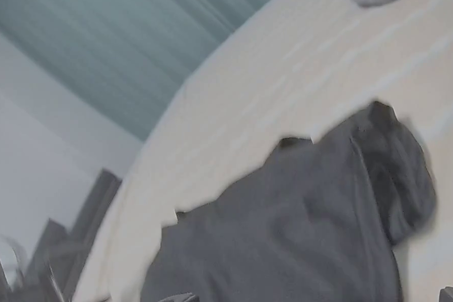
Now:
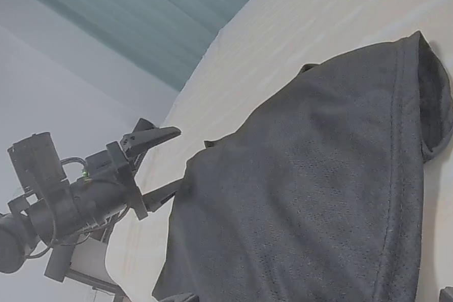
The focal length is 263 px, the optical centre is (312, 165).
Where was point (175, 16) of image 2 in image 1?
[140, 64]
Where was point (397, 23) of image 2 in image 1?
[369, 90]
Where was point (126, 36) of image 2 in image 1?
[90, 82]
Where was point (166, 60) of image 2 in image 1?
[130, 108]
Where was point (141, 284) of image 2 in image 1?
out of view
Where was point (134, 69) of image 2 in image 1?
[97, 116]
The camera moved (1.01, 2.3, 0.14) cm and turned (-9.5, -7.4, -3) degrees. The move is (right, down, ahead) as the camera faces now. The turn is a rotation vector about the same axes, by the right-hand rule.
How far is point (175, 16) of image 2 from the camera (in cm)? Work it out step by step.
Match in image 1: (140, 64)
Lens distortion: too large to triangulate
Estimated depth ~ 173.6 cm
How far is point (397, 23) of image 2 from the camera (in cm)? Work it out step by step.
Match in image 1: (369, 90)
Lens distortion: too large to triangulate
Estimated depth ~ 20.4 cm
